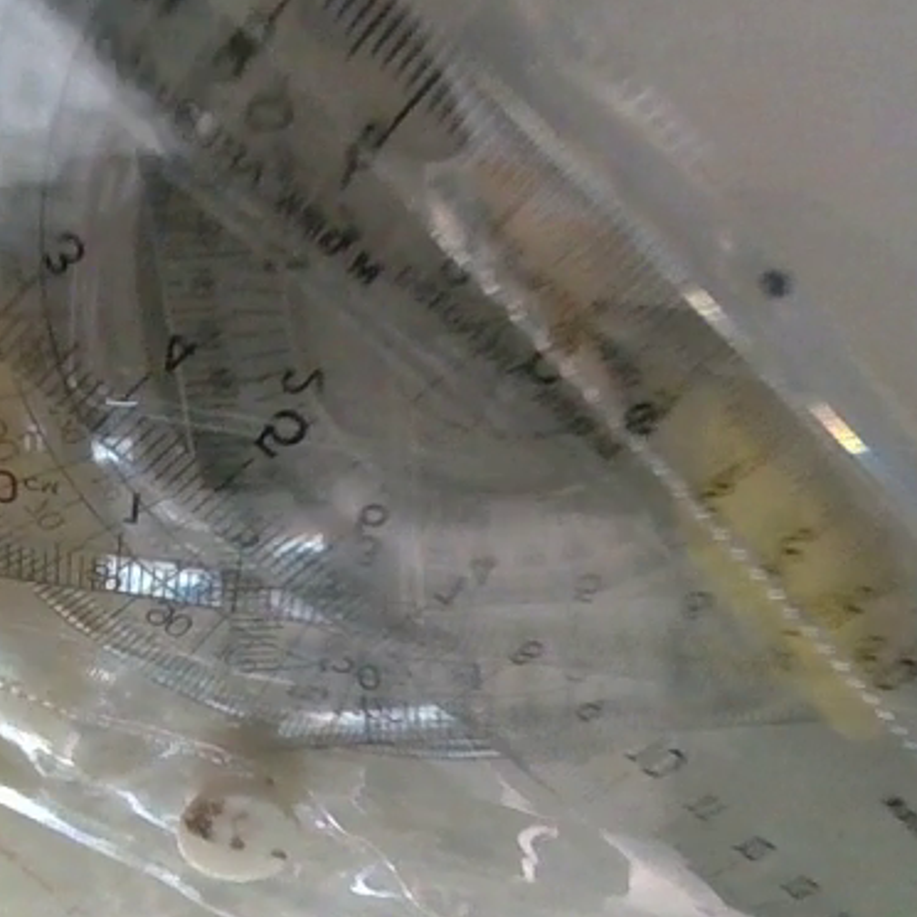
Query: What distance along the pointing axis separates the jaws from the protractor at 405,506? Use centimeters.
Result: 0.6 cm
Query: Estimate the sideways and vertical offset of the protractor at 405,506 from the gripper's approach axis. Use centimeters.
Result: 0.5 cm to the left / 3.4 cm up
